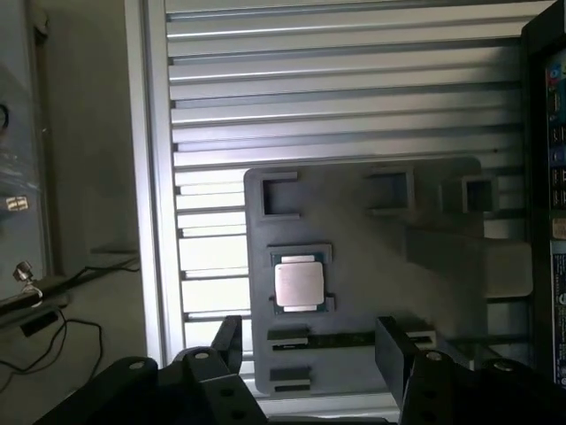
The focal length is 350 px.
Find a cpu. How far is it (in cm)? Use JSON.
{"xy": [299, 283], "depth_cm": 30.0}
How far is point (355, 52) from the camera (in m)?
0.32
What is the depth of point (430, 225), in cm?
31.3
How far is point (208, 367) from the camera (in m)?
0.10
